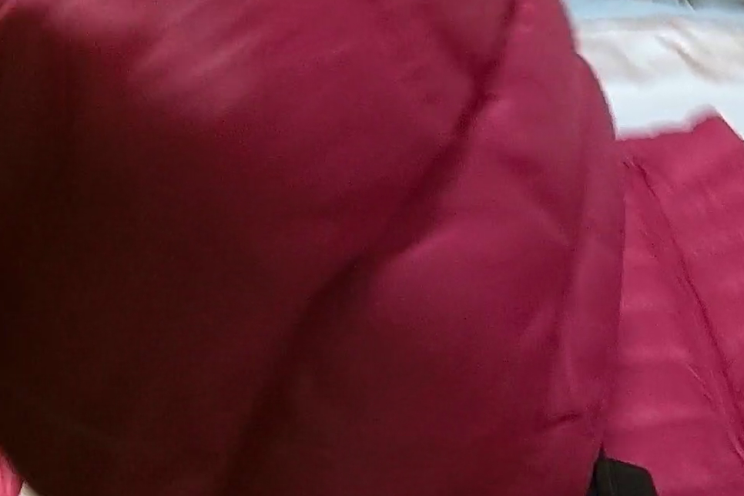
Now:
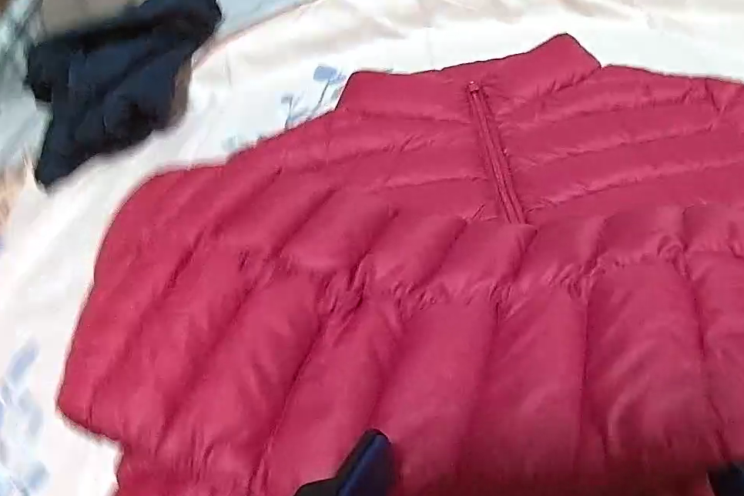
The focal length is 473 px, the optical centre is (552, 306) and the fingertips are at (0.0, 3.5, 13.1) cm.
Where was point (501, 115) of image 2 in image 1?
[663, 196]
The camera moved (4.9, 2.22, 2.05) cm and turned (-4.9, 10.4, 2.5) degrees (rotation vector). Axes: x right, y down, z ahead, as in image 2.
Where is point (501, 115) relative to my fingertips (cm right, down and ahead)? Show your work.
Match in image 1: (663, 196)
Lens distortion: too large to triangulate
Depth by eye ≈ 29.6 cm
Right of the camera ≈ -3.5 cm
Down from the camera ≈ -12.8 cm
Offset = (right, down, depth) − fingertips = (-3.5, -12.8, 29.6) − (0.0, 3.5, 13.1) = (-3.5, -16.3, 16.5) cm
Between the fingers? no
